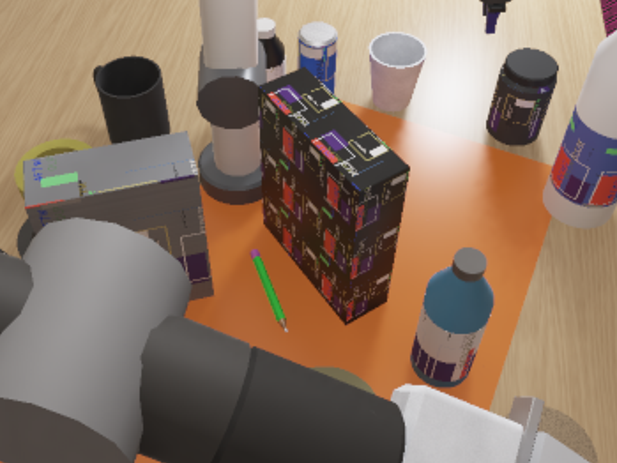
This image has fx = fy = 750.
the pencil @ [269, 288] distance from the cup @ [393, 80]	14.0 in
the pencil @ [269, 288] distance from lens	34.3 in
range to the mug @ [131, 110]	37.7 in
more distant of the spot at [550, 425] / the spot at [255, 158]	the spot at [255, 158]
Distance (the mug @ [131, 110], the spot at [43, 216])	11.7 in
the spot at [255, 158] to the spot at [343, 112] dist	8.8 in
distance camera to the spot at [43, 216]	27.5 in
